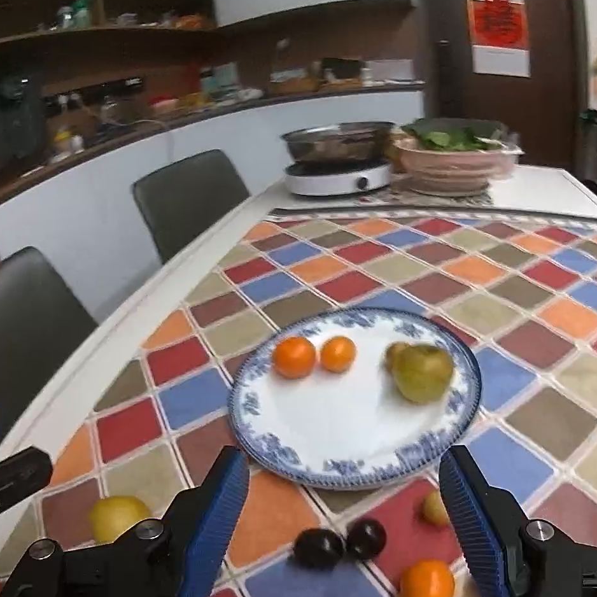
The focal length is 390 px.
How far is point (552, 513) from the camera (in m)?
0.224
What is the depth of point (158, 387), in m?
0.373
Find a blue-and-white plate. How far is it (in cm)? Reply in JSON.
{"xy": [325, 430], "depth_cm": 30.7}
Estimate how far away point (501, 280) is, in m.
0.468
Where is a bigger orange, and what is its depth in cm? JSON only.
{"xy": [293, 358], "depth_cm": 34.4}
